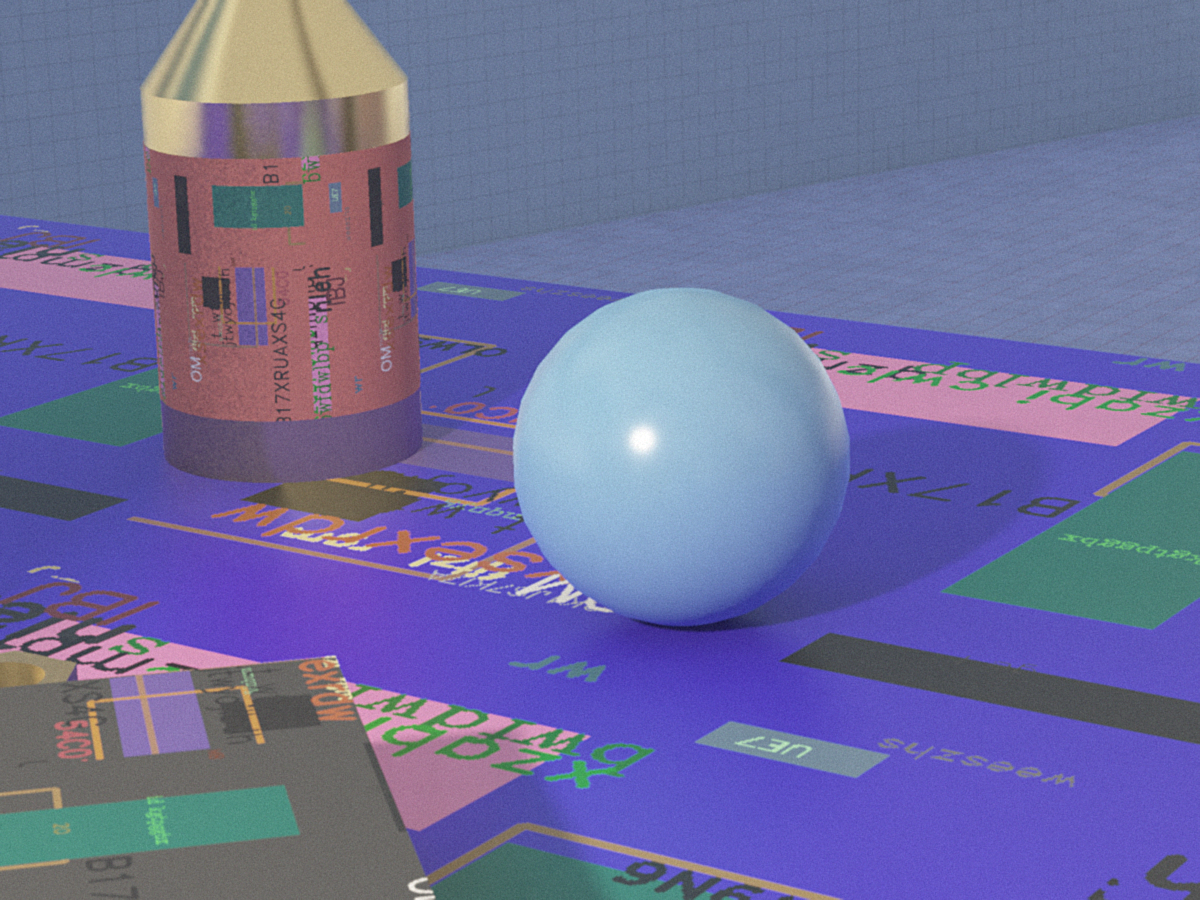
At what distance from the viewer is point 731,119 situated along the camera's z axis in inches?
173.11

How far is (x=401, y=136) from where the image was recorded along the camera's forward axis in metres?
0.71

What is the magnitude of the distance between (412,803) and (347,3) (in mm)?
254

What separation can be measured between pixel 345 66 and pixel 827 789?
0.816 ft

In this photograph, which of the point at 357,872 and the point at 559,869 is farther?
the point at 559,869

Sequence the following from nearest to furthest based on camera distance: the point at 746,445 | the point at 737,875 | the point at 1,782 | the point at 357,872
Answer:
the point at 357,872 < the point at 1,782 < the point at 737,875 < the point at 746,445

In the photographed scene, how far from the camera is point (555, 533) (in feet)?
1.90

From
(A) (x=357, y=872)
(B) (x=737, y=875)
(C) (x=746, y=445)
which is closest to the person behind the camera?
(A) (x=357, y=872)

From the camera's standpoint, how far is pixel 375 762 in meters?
0.45

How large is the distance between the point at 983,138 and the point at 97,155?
157.7cm

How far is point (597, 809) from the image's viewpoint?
51.0 cm

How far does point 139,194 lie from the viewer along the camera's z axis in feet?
12.47

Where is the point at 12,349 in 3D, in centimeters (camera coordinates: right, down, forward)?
(-16.4, -2.8, 84.2)

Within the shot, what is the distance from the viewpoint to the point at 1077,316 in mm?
3656

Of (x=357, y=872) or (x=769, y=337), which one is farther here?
(x=769, y=337)

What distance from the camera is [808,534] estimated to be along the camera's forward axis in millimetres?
579

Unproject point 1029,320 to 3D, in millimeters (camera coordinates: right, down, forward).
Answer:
(519, -157, 3642)

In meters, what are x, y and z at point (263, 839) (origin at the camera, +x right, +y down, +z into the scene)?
(-0.047, 0.054, 0.419)

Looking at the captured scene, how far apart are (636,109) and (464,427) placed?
356.4 cm

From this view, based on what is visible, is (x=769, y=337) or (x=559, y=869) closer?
(x=559, y=869)

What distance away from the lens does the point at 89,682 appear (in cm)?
48.3

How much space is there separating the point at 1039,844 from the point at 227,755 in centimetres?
13.5
